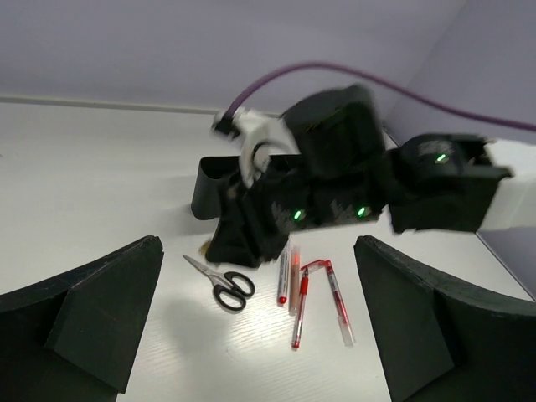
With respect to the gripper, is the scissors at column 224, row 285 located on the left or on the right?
left
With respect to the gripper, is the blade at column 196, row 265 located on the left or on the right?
left
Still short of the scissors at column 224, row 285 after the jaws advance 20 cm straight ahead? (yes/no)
no
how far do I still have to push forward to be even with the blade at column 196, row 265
roughly 5.8 in
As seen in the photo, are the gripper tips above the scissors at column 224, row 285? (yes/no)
yes
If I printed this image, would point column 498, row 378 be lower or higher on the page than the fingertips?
lower
